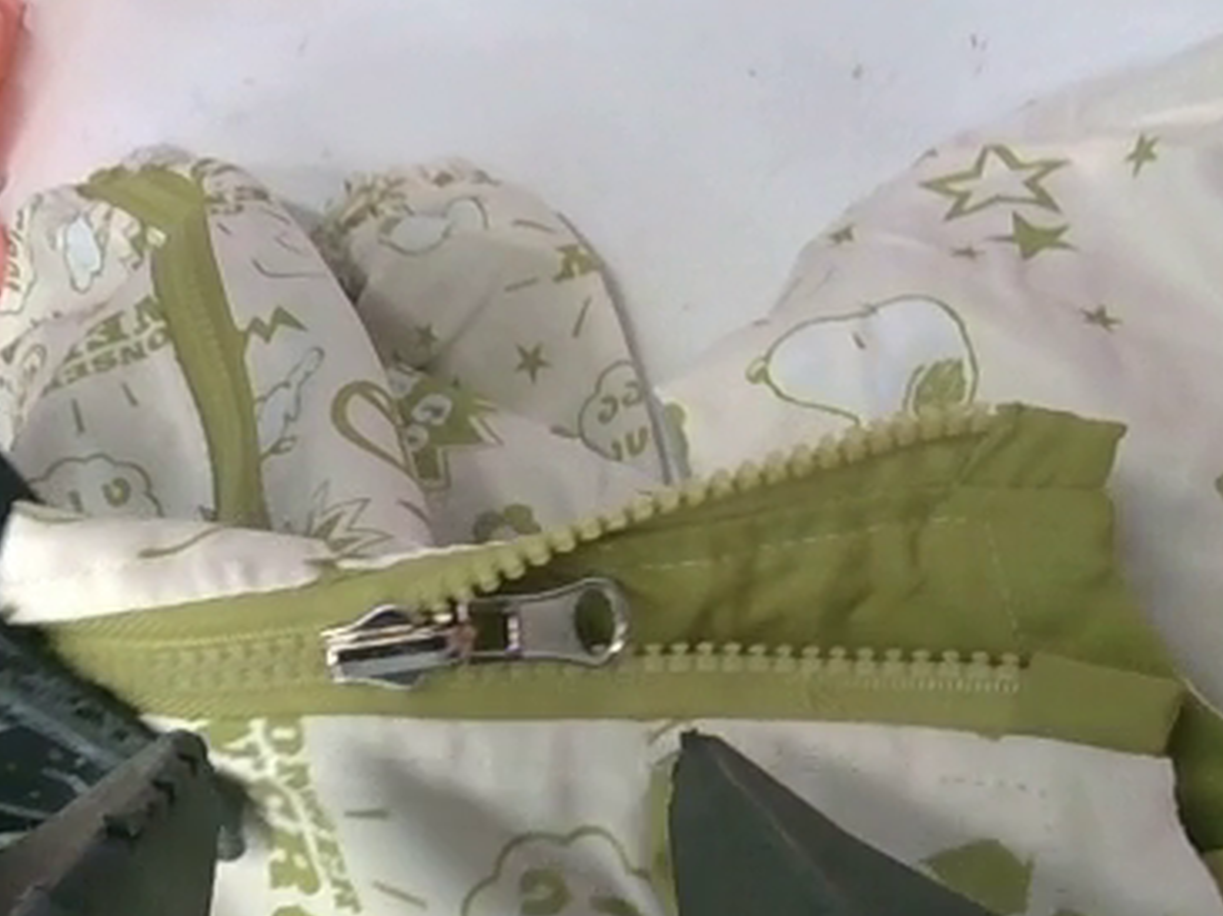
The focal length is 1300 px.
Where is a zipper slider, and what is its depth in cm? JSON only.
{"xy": [573, 623], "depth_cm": 16.1}
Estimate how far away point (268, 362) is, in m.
0.298
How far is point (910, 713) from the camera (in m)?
0.163
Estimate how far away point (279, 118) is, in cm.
45.0
